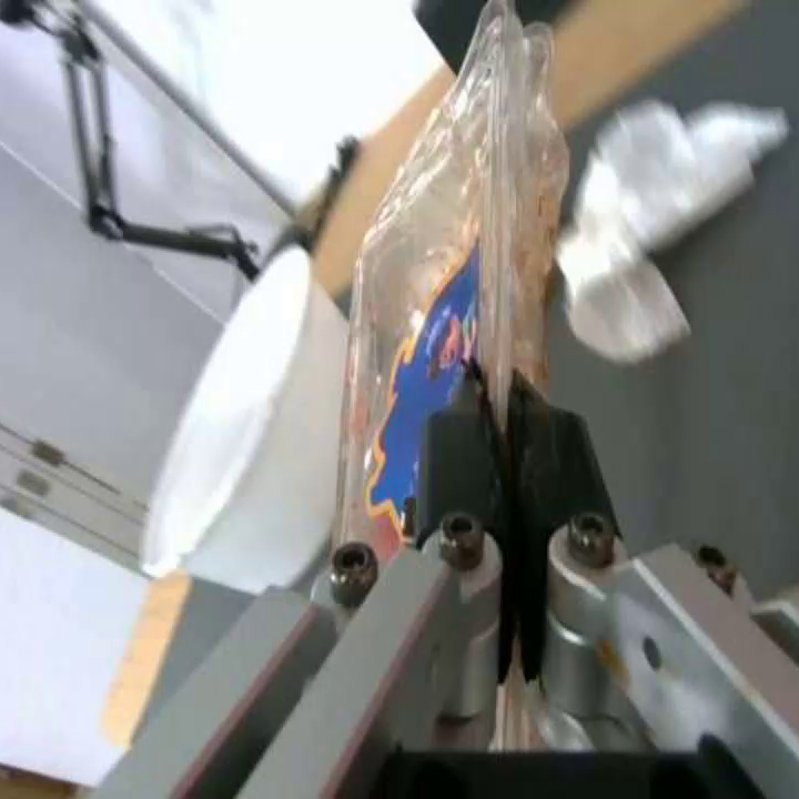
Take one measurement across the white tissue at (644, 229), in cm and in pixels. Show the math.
Actual span: about 14.4 cm
Edges: (588, 344), (707, 105)
Span in pixels = sqrt((707 - 588)^2 + (344 - 105)^2) = 267 px
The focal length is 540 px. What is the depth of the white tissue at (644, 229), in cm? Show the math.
Distance = focal length * actual span / span in pixels = 540 * 14.4 / 267 = 29.1 cm
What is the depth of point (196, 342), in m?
1.25
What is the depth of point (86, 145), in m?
0.74
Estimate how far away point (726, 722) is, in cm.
6.4
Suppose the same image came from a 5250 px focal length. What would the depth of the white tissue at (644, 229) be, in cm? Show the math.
Distance = focal length * actual span / span in pixels = 5250 * 14.4 / 267 = 283.1 cm
